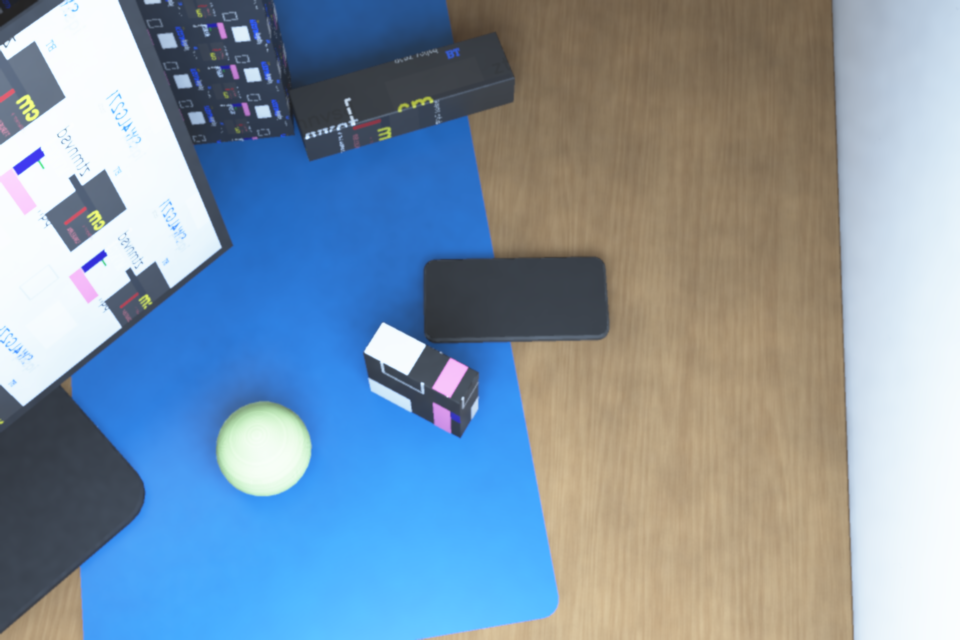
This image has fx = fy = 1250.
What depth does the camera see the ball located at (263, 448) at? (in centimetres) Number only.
85.6
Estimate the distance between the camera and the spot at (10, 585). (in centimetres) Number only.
87.4
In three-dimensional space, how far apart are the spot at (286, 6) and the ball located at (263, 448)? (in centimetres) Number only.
41.6
